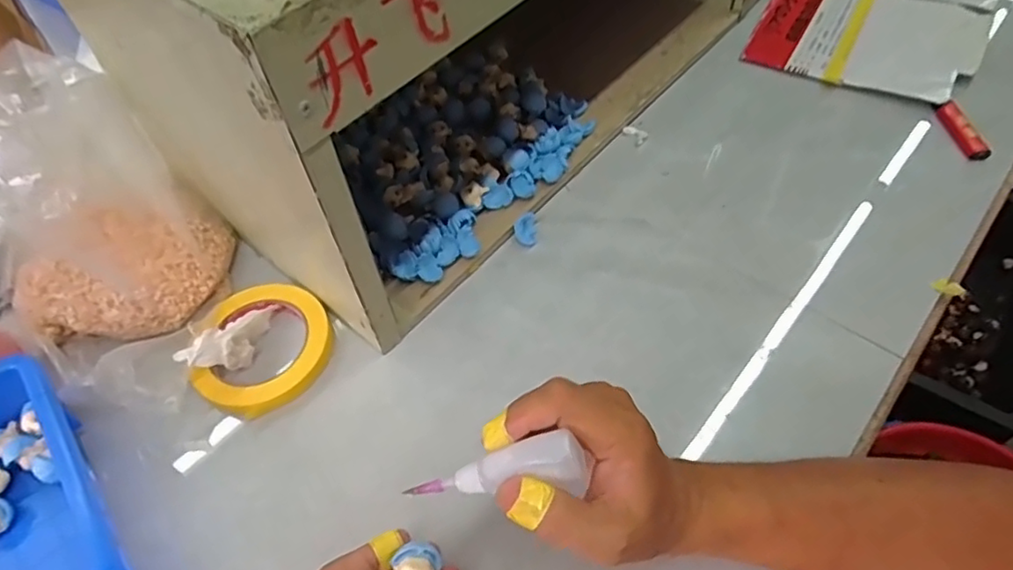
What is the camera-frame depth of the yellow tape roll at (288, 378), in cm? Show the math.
Edge pixels: (191, 368), (325, 367)
Physical size across the line of sight ≈ 10.7 cm
Size in the image = √((325 − 191)² + (368 − 367)²) = 134 px
Focal length ≈ 620 px
Depth = focal length × physical size / size in the image = 620 × 10.7 / 134 = 49.5 cm
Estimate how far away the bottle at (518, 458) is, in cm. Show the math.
Edge pixels: (403, 491), (586, 492)
Physical size across the line of sight ≈ 9.4 cm
Size in the image = √((586 − 403)² + (492 − 491)²) = 183 px
Depth = focal length × physical size / size in the image = 620 × 9.4 / 183 = 31.8 cm
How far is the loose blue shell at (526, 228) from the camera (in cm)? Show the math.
Edge pixels: (528, 212), (528, 247)
Physical size across the line of sight ≈ 3.1 cm
Size in the image = 247 − 212 = 35 px
Depth = focal length × physical size / size in the image = 620 × 3.1 / 35 = 54.9 cm
